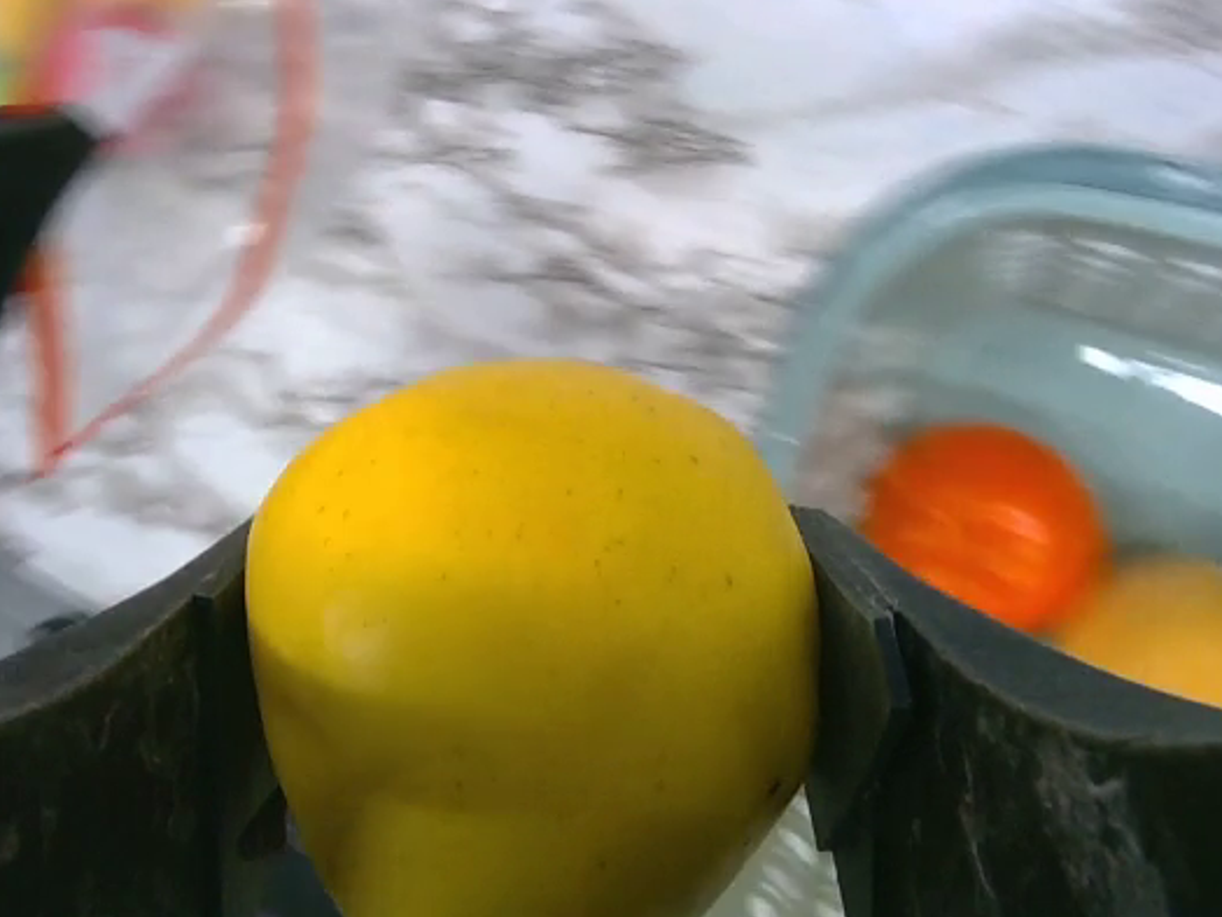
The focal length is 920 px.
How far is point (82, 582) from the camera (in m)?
0.629
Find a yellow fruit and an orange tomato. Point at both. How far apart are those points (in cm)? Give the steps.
Yellow fruit: pixel (535, 631), depth ≈ 9.0 cm
Orange tomato: pixel (975, 507), depth ≈ 33.4 cm
Gap in the image plane ≈ 14.7 cm
Depth gap = 33.4 - 9.0 = 24.4 cm
Distance = √(gap in the image plane² + depth gap²) = √(14.7² + 24.4²) = 28.5 cm
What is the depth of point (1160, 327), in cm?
34.9
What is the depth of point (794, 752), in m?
0.106
